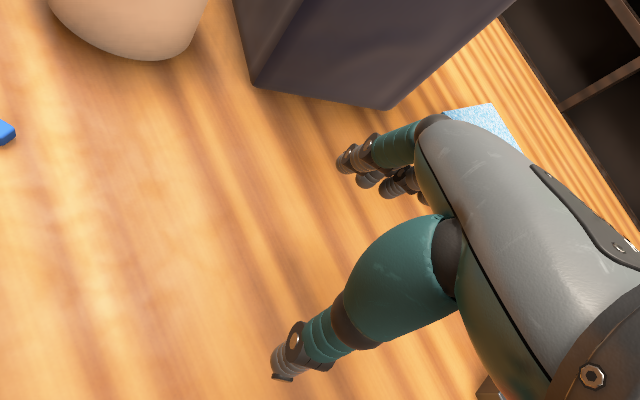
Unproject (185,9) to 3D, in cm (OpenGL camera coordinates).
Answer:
(-9.5, 13.5, -25.1)

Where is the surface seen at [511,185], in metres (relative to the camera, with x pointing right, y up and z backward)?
(0.049, 0.004, -0.091)

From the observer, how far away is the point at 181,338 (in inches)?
8.41

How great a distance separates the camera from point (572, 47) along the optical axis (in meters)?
1.27

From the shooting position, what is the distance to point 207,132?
11.17 inches

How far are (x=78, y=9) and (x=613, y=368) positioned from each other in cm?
31.4

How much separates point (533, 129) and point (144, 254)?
28.37 inches

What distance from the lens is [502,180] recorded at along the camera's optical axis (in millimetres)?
93

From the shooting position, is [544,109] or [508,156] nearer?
[508,156]

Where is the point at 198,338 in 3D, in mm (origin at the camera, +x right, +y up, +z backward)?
(-75, -85, -219)

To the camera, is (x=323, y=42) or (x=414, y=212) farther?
(x=414, y=212)

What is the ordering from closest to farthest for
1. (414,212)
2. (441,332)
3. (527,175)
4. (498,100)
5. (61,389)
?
(527,175) → (61,389) → (441,332) → (414,212) → (498,100)

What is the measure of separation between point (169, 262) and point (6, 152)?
110 millimetres

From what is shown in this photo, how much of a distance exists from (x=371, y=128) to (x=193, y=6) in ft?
0.72

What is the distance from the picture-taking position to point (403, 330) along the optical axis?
10.9 cm

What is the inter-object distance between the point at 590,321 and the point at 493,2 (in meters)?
0.33

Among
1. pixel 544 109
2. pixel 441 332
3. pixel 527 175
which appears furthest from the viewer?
pixel 544 109

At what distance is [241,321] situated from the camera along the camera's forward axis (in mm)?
237

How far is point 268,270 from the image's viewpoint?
0.26 m

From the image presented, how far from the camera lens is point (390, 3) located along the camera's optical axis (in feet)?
0.92

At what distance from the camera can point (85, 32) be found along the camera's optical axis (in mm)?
251

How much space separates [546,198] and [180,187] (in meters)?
0.23

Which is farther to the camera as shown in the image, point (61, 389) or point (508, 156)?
point (61, 389)
